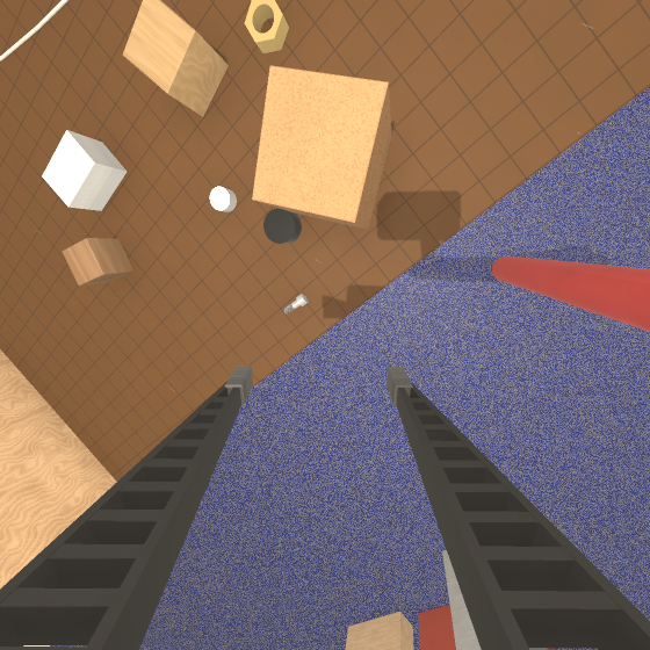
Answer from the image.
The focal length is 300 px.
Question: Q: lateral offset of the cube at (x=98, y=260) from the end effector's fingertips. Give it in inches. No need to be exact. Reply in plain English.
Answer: The TCP must translate sideways to align with the cube at (x=98, y=260), by 10 in to the left.

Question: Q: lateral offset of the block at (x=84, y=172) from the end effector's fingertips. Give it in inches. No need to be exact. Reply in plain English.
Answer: The TCP must translate sideways to align with the block at (x=84, y=172), by 10 in to the left.

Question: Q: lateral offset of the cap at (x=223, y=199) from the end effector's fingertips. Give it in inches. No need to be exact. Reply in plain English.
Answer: The TCP must translate sideways to align with the cap at (x=223, y=199), by 4 in to the left.

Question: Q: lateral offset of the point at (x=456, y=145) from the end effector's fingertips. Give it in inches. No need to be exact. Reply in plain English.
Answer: The TCP must translate sideways to align with the point at (x=456, y=145), by 5 in to the right.

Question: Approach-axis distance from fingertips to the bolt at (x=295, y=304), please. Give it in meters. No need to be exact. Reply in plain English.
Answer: In the pointing direction, the distance still to close between the jaws and the bolt at (x=295, y=304) is 0.18 m.

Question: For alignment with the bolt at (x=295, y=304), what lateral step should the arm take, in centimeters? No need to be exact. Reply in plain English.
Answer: The left-right offset of the bolt at (x=295, y=304) with respect to the end effector is 3 cm to the left.

